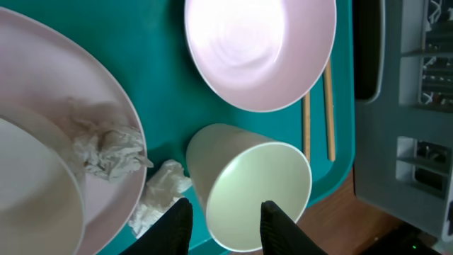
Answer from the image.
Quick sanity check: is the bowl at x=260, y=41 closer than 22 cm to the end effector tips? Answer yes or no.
Yes.
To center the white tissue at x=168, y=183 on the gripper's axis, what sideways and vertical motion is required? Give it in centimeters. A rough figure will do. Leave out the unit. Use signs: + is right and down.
(-4, 4)
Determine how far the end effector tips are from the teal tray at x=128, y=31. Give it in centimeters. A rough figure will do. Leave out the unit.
14
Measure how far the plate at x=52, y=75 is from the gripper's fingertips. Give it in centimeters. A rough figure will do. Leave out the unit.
14
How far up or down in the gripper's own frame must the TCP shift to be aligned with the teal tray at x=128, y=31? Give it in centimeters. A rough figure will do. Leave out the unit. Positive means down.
-6
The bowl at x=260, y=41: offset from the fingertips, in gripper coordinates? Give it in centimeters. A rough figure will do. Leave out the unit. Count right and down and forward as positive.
(3, -5, 14)
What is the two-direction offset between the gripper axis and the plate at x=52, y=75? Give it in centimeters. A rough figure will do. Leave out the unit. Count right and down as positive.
(-11, -4)
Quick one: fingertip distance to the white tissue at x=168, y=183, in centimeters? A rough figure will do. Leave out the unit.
9
